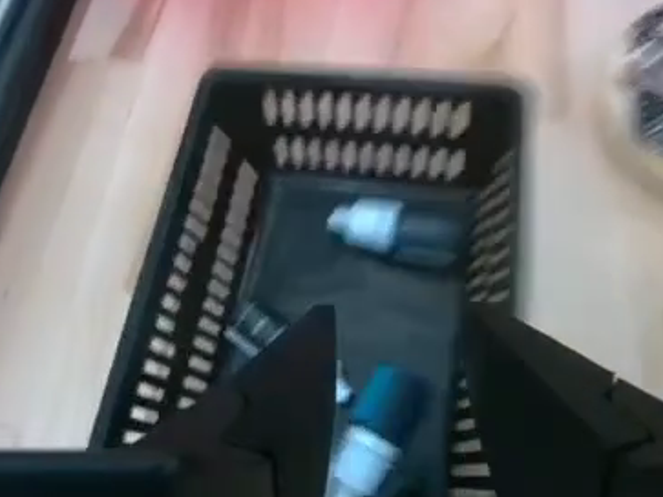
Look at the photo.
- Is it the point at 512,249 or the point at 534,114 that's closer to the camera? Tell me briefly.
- The point at 512,249, it seems.
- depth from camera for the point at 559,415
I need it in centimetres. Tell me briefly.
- About 6.9 centimetres.
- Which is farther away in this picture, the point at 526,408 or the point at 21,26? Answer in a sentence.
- I think the point at 21,26.
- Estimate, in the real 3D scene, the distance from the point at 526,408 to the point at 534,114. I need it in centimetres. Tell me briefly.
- Somewhere around 19.5 centimetres.
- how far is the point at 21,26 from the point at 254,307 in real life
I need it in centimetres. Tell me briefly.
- Straight line: 18.6 centimetres.
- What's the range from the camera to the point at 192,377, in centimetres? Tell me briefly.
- Maybe 20.4 centimetres.
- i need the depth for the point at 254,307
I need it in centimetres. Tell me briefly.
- About 22.7 centimetres from the camera.
